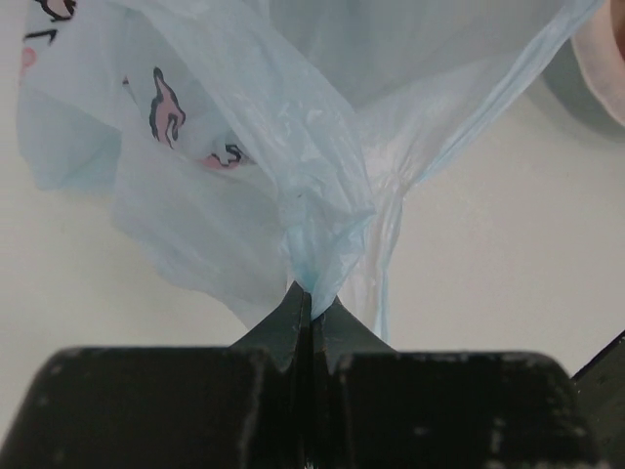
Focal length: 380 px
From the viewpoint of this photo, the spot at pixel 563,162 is two hundred ninety-four millimetres away.
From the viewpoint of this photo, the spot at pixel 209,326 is three hundred fourteen millimetres away.
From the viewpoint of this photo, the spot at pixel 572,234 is three hundred two millimetres away.
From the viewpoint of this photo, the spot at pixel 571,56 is two hundred eighty-two millimetres away.
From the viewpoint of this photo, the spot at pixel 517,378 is thirty-two millimetres away.
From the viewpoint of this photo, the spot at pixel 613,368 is three hundred seventeen millimetres away.
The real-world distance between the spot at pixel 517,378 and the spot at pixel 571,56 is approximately three hundred thirty-nine millimetres.
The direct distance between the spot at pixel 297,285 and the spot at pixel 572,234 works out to two hundred seventy-four millimetres.
